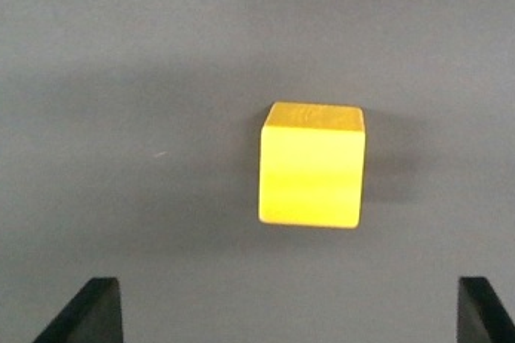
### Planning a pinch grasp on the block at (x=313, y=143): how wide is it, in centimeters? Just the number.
5

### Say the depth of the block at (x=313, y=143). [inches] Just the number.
11

